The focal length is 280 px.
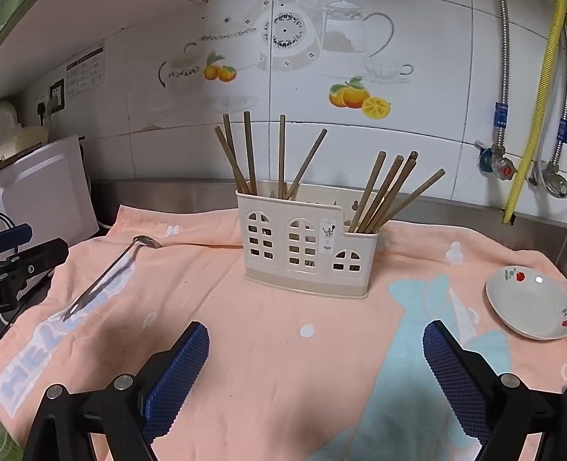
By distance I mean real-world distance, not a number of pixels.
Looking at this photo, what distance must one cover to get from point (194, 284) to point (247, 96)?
324 millimetres

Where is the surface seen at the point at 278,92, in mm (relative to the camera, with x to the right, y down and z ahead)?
(-14, -232, 428)

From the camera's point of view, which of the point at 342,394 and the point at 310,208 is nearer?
the point at 342,394

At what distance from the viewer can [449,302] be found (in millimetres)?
365

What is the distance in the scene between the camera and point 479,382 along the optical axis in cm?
5.8

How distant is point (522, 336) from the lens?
27.0cm

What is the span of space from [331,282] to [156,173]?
439mm

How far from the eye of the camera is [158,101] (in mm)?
480

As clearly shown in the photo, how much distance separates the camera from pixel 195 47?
16.33 inches

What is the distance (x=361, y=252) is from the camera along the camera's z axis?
0.35 m

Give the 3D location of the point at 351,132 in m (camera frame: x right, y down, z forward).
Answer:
(0.108, -0.163, 0.429)

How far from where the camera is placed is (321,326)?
34.6 centimetres

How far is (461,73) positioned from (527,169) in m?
0.21

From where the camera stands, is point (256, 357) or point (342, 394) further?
point (256, 357)

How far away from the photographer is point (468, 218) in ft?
1.35

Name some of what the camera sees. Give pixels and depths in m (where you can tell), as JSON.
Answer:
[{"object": "yellow hose", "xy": [543, 89]}, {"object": "cream utensil holder", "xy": [304, 245], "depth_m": 0.369}, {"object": "metal spoon", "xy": [107, 274], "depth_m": 0.432}, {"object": "peach towel", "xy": [270, 324], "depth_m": 0.350}, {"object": "small white dish", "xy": [532, 304], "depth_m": 0.313}]

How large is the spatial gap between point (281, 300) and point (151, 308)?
19.6 centimetres

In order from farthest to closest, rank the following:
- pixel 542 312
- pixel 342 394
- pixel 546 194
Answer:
pixel 546 194 > pixel 542 312 > pixel 342 394
